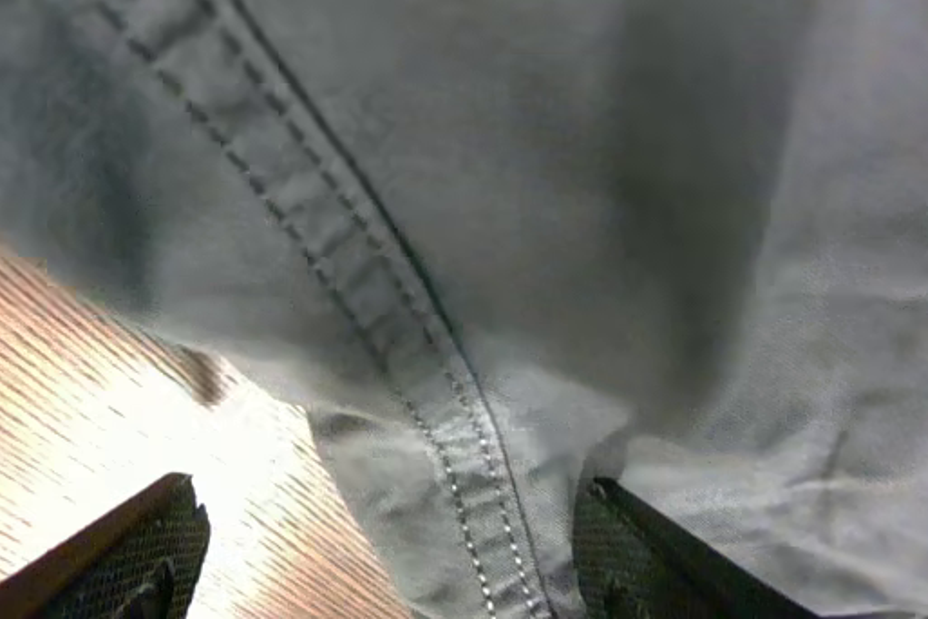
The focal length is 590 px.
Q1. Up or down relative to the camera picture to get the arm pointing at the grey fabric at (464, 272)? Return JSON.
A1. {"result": "up"}

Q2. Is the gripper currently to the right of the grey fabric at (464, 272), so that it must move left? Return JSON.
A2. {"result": false}

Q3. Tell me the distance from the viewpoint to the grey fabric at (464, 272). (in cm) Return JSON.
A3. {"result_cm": 8.4}

